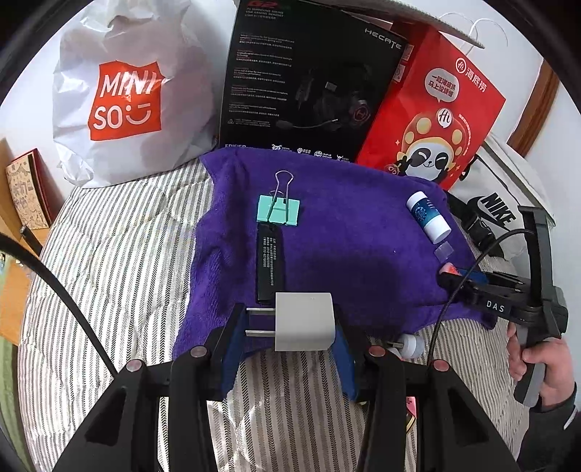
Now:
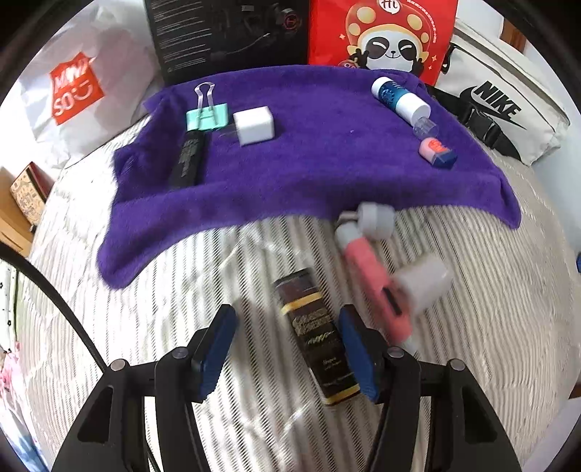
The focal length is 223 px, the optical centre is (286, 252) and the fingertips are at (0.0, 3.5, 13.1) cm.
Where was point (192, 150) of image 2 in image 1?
[273, 252]
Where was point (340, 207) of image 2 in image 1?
[383, 327]
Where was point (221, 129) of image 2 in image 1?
[292, 228]
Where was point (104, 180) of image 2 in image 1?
[142, 235]
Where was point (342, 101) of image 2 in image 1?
[385, 208]
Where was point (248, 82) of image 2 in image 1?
[312, 171]
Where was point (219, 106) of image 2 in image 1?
[293, 201]
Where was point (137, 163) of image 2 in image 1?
[226, 259]
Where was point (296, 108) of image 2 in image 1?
[352, 213]
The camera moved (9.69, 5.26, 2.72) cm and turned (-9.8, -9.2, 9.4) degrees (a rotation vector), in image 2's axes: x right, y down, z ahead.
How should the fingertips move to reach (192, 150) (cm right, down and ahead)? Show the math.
Same point in image 1: (273, 252)
Lens distortion: too large to triangulate
Estimated depth ≈ 16.3 cm
Right of the camera ≈ -8.0 cm
Down from the camera ≈ -8.7 cm
From the fingertips = (right, down, depth) − fingertips = (-8.0, -8.7, 16.3) − (0.0, 3.5, 13.1) = (-8.0, -12.2, 3.2) cm
Between the fingers? no
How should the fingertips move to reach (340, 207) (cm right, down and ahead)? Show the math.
Same point in image 1: (383, 327)
Lens distortion: too large to triangulate
Estimated depth ≈ 13.6 cm
Right of the camera = (x − centre x) × depth ÷ focal length = (340 − 286) × 13.6 ÷ 223 = 3.3 cm
Down from the camera = (y − centre y) × depth ÷ focal length = (207 − 252) × 13.6 ÷ 223 = -2.7 cm
From the fingertips = (right, down, depth) − fingertips = (3.3, -2.7, 13.6) − (0.0, 3.5, 13.1) = (3.3, -6.2, 0.5) cm
Between the fingers? no
